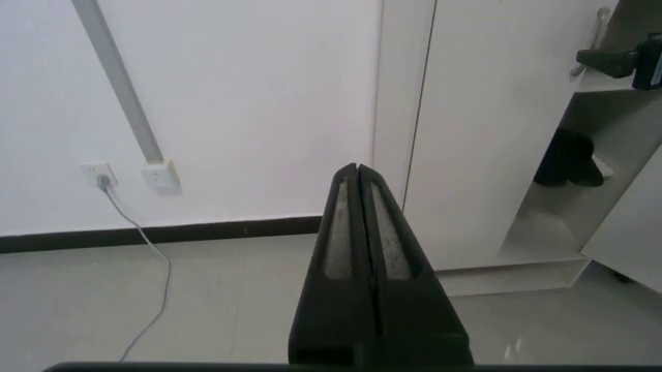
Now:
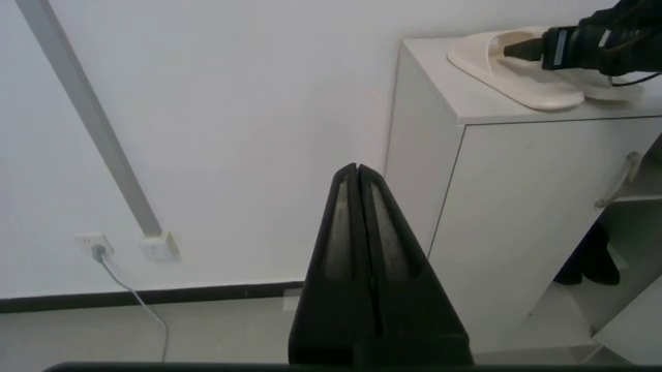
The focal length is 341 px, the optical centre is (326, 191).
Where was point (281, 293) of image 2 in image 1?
[281, 233]
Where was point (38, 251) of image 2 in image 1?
[46, 182]
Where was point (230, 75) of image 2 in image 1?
out of view
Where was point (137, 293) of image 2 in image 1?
[142, 231]
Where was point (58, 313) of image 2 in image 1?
[65, 252]
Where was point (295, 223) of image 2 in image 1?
[292, 151]
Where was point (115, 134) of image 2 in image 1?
[119, 50]
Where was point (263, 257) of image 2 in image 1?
[262, 190]
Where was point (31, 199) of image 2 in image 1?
[39, 123]
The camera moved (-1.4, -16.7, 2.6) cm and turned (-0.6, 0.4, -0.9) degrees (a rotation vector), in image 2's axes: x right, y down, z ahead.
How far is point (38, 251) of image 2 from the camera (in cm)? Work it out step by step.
Same point in image 1: (46, 182)
Lens distortion: small
With the camera's turn undone = (46, 182) rotated by (0.6, -0.4, 0.9) degrees = (42, 174)
Shift in y = 174 - 251 = -77 px
Pixels from centre = 174 - 191 = -17 px
Depth = (focal length * move down - pixels from centre * move ahead) / shift = (341 * (-16.7) - (-17) * 2.6) / (-77) = (-5694.7 - (-44.2)) / (-77) = -5650.5 / (-77) = 73.4 cm
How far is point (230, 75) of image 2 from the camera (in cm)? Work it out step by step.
Same point in image 1: out of view, so can't triangulate
Estimated depth ~ 52.2 cm
